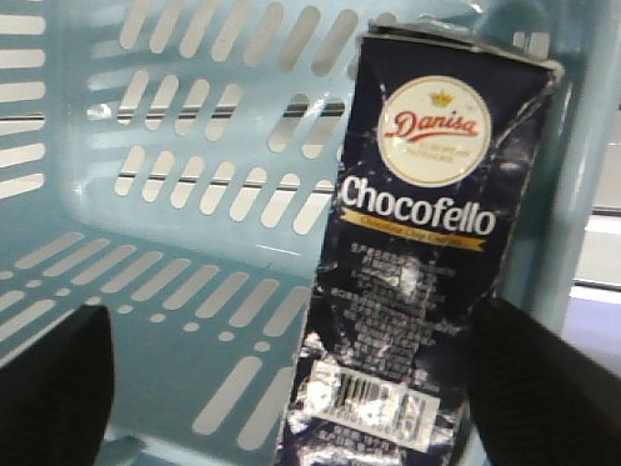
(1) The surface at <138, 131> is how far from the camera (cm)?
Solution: 33.0
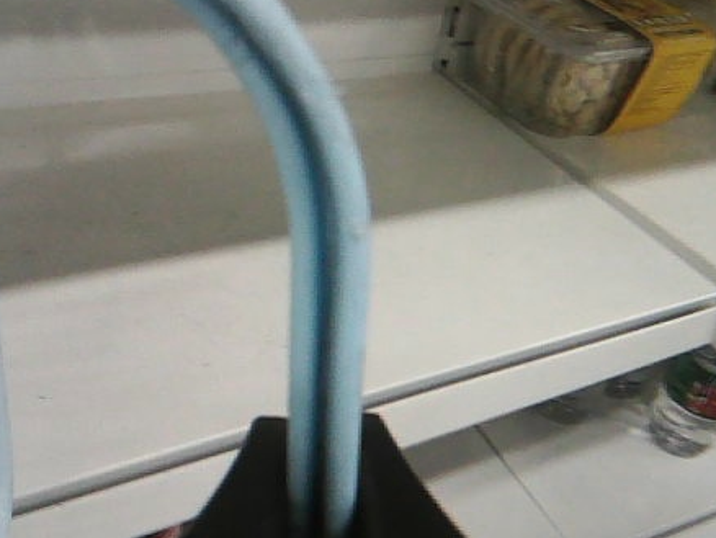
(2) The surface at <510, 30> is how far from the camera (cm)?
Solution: 68.7
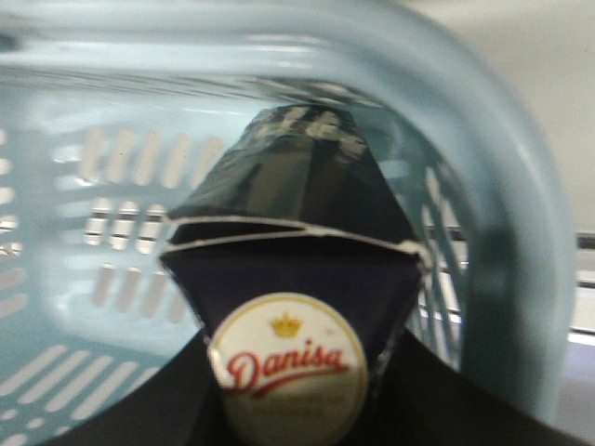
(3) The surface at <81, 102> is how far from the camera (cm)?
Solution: 25.4
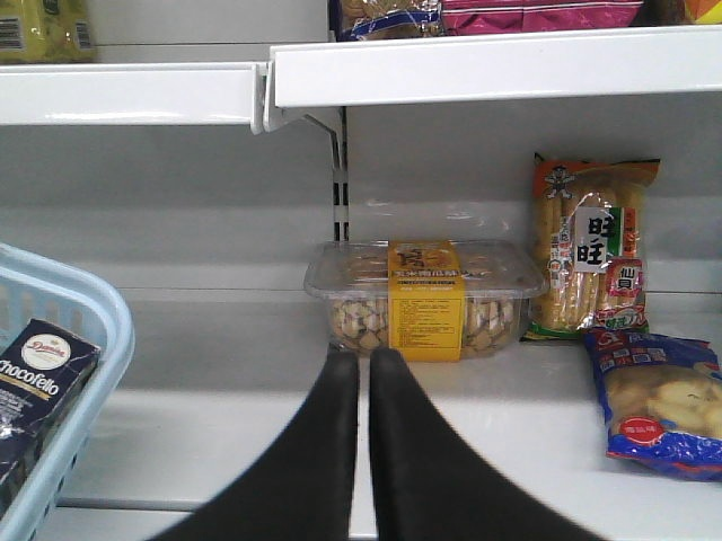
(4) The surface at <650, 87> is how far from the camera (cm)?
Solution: 26.2
